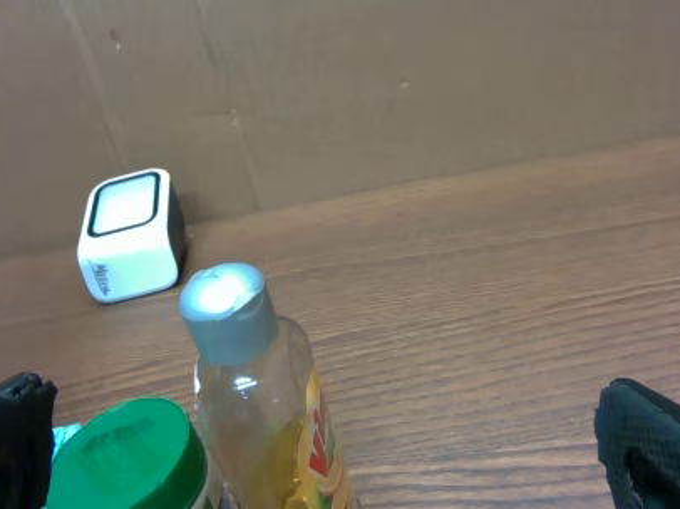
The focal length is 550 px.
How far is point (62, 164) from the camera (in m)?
0.657
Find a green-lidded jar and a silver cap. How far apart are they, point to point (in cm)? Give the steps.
Green-lidded jar: at (133, 464), depth ≈ 23.2 cm
Silver cap: at (226, 305), depth ≈ 18.3 cm
Difference across the image ≈ 9.3 cm
Depth difference = 23.2 − 18.3 = 4.9 cm
Straight-line distance = √(difference across the image² + depth difference²) = √(9.3² + 4.9²) = 10.5 cm
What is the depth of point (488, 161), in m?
0.617
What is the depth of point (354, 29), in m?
0.564
